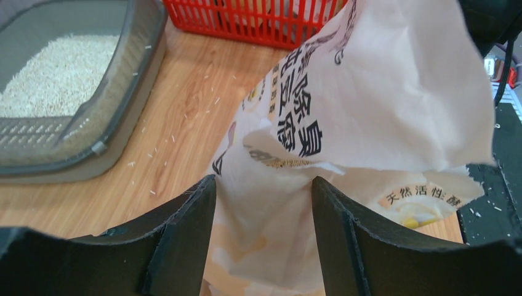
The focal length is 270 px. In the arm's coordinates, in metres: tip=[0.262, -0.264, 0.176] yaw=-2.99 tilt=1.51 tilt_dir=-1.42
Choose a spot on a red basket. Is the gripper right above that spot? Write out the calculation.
Red basket: at (256, 21)
Going straight down, the gripper lands at: (263, 181)
Offset right in the picture ~ -0.022 m
Offset up in the picture ~ 0.362 m
Picture right, in the arm's axes = (cos(yaw), sin(yaw)) = (cos(-2.99), sin(-2.99)) = (-0.989, -0.151)
Picture up, in the arm's axes = (-sin(yaw), cos(yaw)) = (0.151, -0.989)
Move = offset right * picture right + offset up * picture up = -0.022 * (-0.989, -0.151) + 0.362 * (0.151, -0.989) = (0.076, -0.355) m
New position = tip + move = (0.262, -0.264) + (0.076, -0.355) = (0.338, -0.619) m
Distance to move = sqrt(0.076**2 + (-0.355)**2) = 0.363 m
Lined up (within 0.02 m)? 0.363 >= 0.02, so no
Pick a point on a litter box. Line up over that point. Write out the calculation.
Litter box: at (62, 148)
Going straight down, the gripper lands at: (263, 181)
Offset right in the picture ~ -0.220 m
Offset up in the picture ~ 0.091 m
Picture right, in the arm's axes = (cos(yaw), sin(yaw)) = (cos(-2.99), sin(-2.99)) = (-0.989, -0.151)
Picture up, in the arm's axes = (-sin(yaw), cos(yaw)) = (0.151, -0.989)
Move = offset right * picture right + offset up * picture up = -0.220 * (-0.989, -0.151) + 0.091 * (0.151, -0.989) = (0.231, -0.057) m
New position = tip + move = (0.262, -0.264) + (0.231, -0.057) = (0.493, -0.321) m
Distance to move = sqrt(0.231**2 + (-0.057)**2) = 0.238 m
Lined up already (within 0.02 m)? 0.238 >= 0.02, so no
